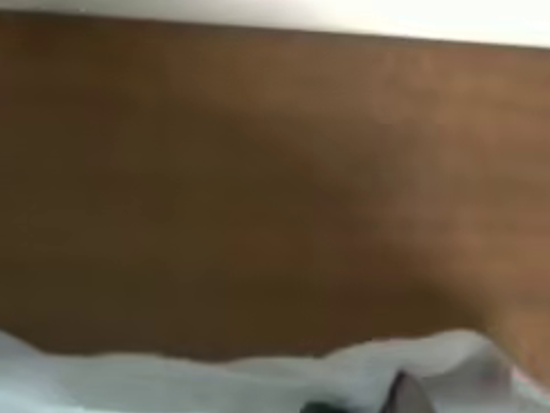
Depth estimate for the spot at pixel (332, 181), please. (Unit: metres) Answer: 0.313
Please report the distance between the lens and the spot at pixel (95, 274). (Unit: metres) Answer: 0.317
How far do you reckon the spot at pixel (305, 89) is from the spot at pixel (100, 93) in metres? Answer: 0.089
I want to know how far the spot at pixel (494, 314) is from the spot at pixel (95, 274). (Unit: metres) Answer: 0.167
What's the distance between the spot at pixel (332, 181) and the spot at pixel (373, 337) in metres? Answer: 0.068
